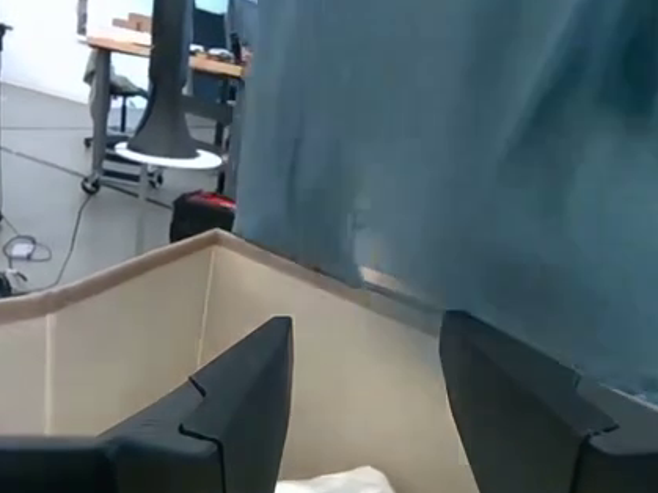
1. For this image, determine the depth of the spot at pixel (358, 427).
Roughly 30 cm.
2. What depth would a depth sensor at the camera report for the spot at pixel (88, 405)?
Roughly 30 cm.
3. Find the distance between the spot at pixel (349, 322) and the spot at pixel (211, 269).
I get 11 cm.
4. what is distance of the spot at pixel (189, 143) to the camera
199 cm from the camera.
